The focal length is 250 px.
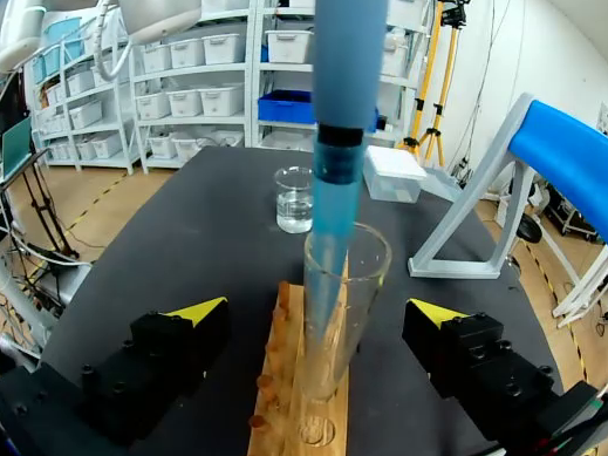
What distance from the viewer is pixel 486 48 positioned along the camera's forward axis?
1355 mm

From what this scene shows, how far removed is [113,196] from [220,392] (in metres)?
2.33

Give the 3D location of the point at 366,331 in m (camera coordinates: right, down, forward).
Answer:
(0.067, 0.115, 0.252)

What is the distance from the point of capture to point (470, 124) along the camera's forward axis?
6.164ft

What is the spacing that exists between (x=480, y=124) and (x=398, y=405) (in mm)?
2670

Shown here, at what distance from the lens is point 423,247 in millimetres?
301

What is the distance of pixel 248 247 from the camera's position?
1.136 feet

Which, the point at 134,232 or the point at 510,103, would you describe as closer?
the point at 134,232

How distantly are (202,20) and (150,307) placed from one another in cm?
191.1

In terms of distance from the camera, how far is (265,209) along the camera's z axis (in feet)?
1.38

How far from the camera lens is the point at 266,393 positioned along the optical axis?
168 millimetres

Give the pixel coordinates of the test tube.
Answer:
(369, 281)

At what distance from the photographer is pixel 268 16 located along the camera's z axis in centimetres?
127.4

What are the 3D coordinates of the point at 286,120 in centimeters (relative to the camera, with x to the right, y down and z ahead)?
(-12.9, -74.5, 160.1)

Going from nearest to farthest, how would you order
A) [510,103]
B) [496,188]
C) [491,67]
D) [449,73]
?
[449,73] → [491,67] → [510,103] → [496,188]

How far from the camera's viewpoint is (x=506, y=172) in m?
2.04

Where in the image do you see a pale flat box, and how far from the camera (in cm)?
(395,171), 42.5 cm

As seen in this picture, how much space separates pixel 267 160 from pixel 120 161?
8.029 feet

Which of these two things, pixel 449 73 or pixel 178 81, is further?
pixel 178 81
